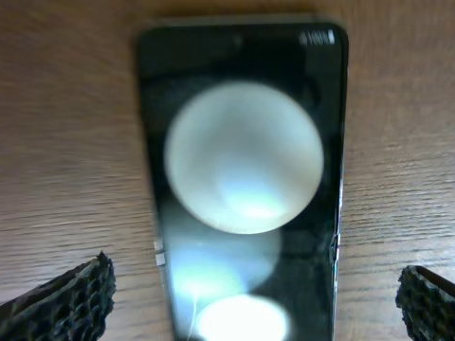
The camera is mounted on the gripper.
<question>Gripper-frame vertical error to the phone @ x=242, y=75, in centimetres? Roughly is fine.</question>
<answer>5 up</answer>
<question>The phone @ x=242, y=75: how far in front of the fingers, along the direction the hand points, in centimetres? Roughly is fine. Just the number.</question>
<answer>4</answer>
